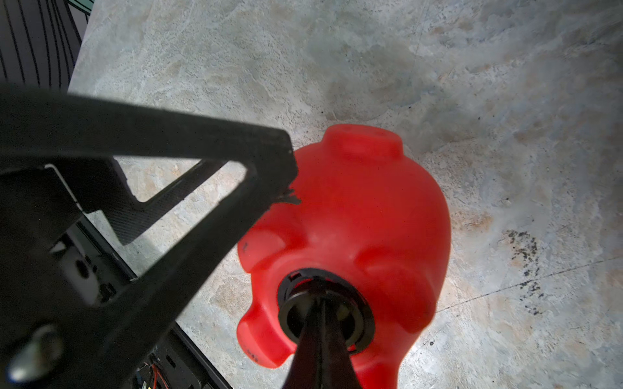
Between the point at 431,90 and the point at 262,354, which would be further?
the point at 431,90

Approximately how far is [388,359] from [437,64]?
17.2cm

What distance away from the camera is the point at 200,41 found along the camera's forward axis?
21.6cm

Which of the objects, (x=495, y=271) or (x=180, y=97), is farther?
(x=180, y=97)

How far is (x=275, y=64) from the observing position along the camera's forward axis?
193 millimetres

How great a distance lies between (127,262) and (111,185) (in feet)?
0.73

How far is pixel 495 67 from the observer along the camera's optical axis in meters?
0.15

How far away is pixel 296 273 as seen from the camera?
8.8cm

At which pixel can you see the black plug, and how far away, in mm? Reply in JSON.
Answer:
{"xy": [362, 313], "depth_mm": 82}

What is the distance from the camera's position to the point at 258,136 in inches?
2.41

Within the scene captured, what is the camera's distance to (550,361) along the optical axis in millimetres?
152

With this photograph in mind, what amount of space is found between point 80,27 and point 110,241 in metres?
0.27

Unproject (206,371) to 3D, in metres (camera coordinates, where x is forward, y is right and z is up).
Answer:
(0.249, -0.126, -0.192)

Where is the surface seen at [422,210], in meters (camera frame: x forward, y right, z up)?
(0.082, 0.040, -0.006)

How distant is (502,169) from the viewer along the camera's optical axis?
150 mm

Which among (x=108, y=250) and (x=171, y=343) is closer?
(x=171, y=343)

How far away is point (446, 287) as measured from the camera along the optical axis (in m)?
0.17

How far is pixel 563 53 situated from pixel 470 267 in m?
0.14
